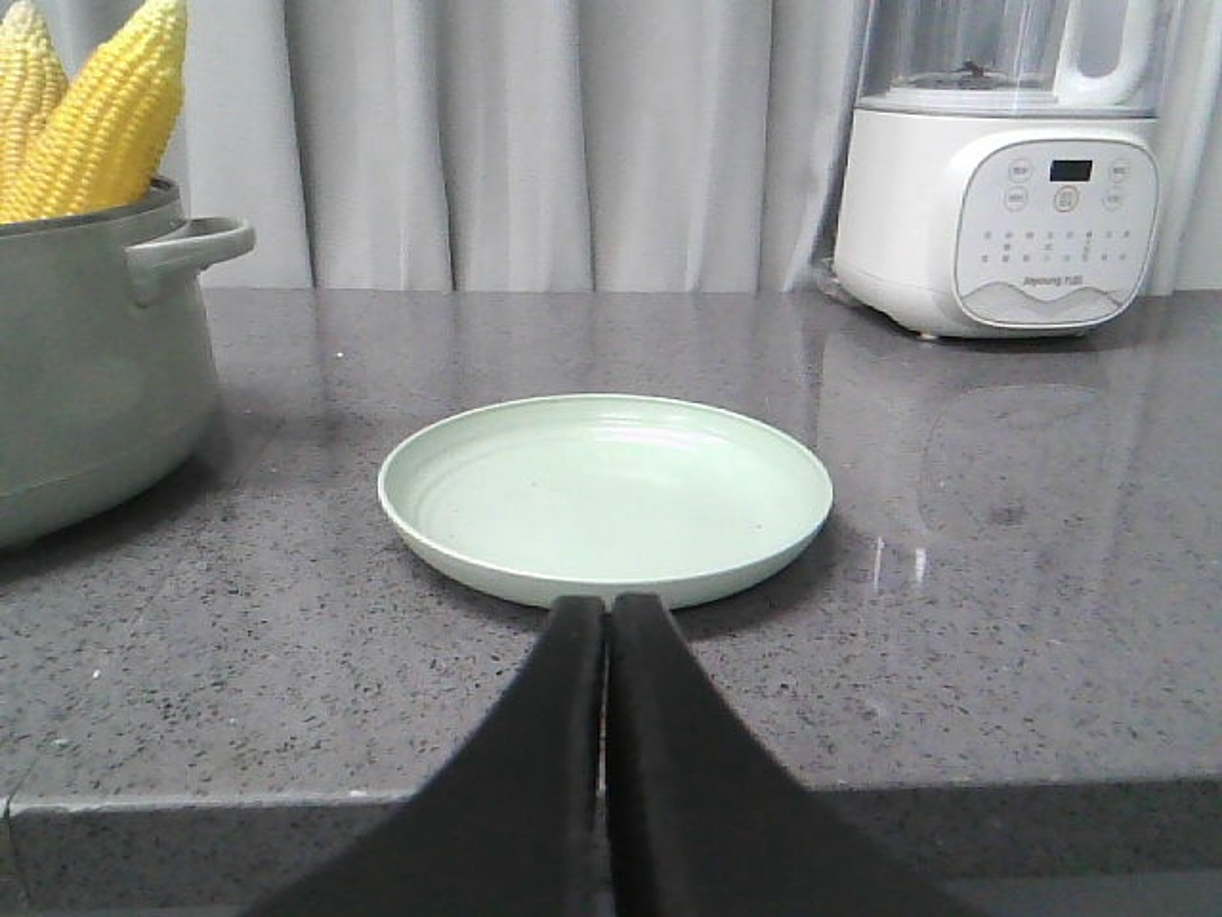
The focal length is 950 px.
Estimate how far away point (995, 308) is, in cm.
69.1
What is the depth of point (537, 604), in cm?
35.0
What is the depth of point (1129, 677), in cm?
34.0
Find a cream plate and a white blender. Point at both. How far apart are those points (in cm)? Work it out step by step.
Cream plate: at (537, 501), depth ~ 43.9 cm
White blender: at (999, 205), depth ~ 66.3 cm
Difference across the image ~ 35.6 cm
Depth difference = 66.3 - 43.9 = 22.4 cm
Distance = sqrt(difference across the image**2 + depth difference**2) = sqrt(35.6**2 + 22.4**2) = 42.1 cm
